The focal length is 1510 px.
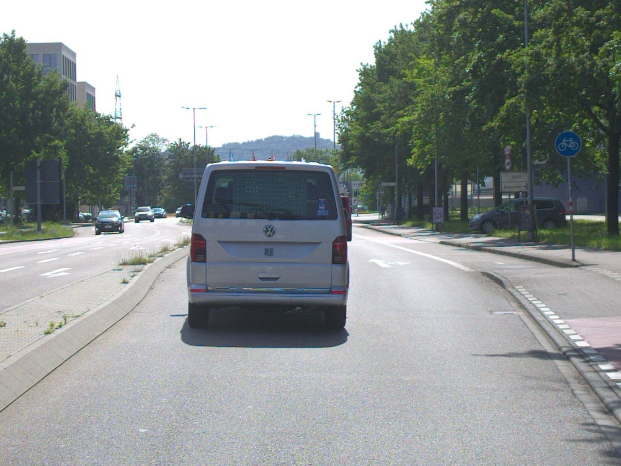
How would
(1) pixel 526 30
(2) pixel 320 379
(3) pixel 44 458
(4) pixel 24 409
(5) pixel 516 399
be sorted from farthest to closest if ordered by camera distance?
(1) pixel 526 30, (2) pixel 320 379, (5) pixel 516 399, (4) pixel 24 409, (3) pixel 44 458

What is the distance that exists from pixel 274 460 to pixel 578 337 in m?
8.62

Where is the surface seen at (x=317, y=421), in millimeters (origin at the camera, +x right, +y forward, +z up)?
(47, 10498, -1297)

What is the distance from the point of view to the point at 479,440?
9871 mm

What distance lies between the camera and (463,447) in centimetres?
957

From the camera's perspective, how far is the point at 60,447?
9163 millimetres

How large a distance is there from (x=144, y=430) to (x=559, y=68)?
41366 mm

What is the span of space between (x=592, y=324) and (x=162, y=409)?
356 inches

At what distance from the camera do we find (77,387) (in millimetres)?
12113

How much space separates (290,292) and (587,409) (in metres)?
5.28

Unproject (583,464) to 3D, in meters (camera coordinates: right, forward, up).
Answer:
(1.62, 9.04, -1.37)

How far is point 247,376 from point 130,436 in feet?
11.5

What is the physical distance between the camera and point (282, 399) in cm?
1176

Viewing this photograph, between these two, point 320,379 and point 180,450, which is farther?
point 320,379

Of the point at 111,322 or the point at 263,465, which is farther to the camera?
the point at 111,322

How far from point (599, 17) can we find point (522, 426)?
39097 millimetres

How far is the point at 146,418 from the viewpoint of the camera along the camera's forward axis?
1047 cm

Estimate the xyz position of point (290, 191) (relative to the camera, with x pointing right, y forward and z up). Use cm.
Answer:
(-22, 1630, 44)

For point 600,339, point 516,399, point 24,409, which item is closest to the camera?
point 24,409

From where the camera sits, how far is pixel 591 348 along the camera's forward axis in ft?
52.3

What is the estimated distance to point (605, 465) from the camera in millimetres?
9091

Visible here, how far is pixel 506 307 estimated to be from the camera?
2251cm

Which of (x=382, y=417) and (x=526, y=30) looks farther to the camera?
(x=526, y=30)
